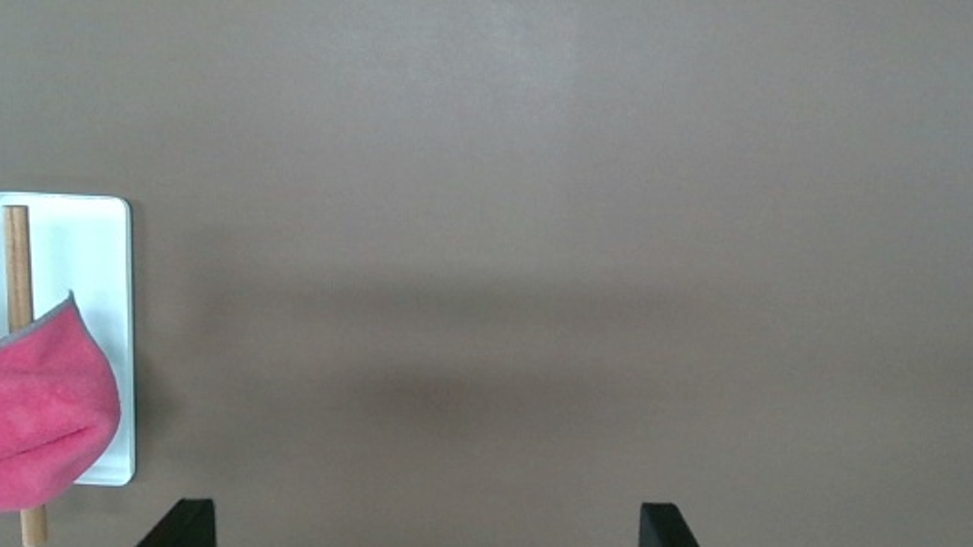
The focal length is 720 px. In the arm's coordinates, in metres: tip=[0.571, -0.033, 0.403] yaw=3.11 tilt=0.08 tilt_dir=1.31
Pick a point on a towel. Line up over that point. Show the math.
Towel: at (0, 425)
Where the gripper would land: (473, 238)
Offset right in the image ≈ -0.299 m
Offset up in the image ≈ -0.092 m
Image right, in the arm's axes = (cos(yaw), sin(yaw)) = (cos(3.11), sin(3.11)) = (-1.000, 0.032)
Image up, in the arm's axes = (-sin(yaw), cos(yaw)) = (-0.032, -1.000)
Move = offset right × image right + offset up × image up = -0.299 × (-1.000, 0.032) + (-0.092) × (-0.032, -1.000) = (0.302, 0.082) m
Goal = tip + move = (0.571, -0.033) + (0.302, 0.082) = (0.873, 0.049) m
Length of the move = √(0.302² + 0.082²) = 0.313 m
Lined up before moving (within 0.02 m)? 0.313 ≥ 0.02, so no
